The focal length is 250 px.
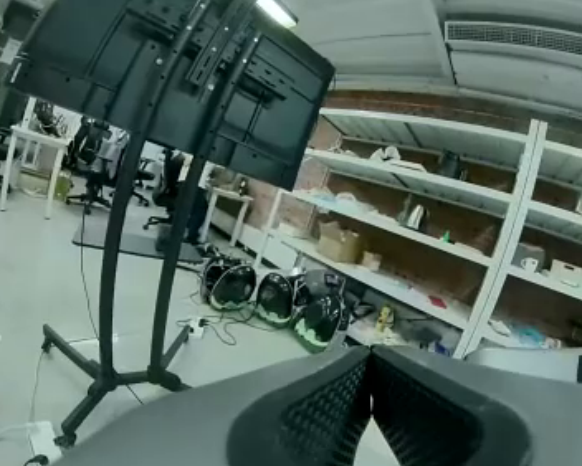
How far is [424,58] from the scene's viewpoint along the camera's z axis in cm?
204.5

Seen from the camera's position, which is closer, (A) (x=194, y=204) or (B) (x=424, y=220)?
(B) (x=424, y=220)

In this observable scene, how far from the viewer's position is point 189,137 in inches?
34.43

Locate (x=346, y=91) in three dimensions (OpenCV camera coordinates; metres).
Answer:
(0.630, -1.832, 2.910)

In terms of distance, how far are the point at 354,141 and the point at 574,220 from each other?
227.9 centimetres

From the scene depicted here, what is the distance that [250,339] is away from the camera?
5.403ft

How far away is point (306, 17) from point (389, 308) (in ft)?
10.02

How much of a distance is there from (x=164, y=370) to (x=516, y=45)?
9.227ft

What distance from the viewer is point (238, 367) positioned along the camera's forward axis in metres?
1.34

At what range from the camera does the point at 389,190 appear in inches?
92.17

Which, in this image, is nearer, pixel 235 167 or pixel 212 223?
pixel 235 167

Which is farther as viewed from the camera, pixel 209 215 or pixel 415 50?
pixel 209 215

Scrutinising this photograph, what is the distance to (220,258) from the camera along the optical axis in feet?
6.58

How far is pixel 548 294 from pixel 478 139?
139.1 cm

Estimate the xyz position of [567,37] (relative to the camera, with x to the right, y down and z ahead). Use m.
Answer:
(1.687, -1.349, 0.701)

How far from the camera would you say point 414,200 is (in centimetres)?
214.5

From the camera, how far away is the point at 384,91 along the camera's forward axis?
2.53 metres

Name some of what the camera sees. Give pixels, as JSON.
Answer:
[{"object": "stand", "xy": [111, 265]}]
